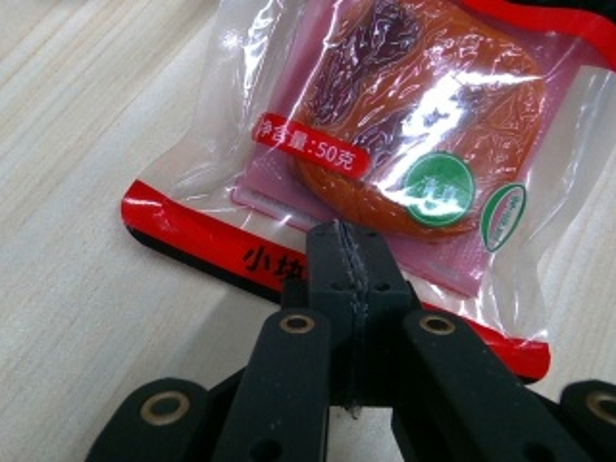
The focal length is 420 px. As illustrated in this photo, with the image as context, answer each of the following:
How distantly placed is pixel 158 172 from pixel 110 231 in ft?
0.069

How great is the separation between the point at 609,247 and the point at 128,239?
0.478 feet

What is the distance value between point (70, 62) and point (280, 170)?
7.6cm

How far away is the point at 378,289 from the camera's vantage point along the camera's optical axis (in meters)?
0.073

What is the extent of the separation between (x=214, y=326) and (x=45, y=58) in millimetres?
94

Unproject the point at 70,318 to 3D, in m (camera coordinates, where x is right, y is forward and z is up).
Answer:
(-0.060, 0.105, -0.022)

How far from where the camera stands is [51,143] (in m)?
0.116

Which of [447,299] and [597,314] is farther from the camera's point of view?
[597,314]

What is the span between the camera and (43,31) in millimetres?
124

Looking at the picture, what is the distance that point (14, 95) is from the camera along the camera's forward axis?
118mm

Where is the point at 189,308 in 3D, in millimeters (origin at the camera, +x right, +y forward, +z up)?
(-31, 110, -21)

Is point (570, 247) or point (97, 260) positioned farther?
point (570, 247)

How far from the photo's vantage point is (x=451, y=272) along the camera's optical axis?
0.334ft

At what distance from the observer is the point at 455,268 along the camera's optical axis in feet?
0.336

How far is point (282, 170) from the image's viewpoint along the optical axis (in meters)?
0.103

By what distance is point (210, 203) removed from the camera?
0.379 ft

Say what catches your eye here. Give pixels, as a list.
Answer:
- pack (416, 145)

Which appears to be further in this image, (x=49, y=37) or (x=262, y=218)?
(x=49, y=37)
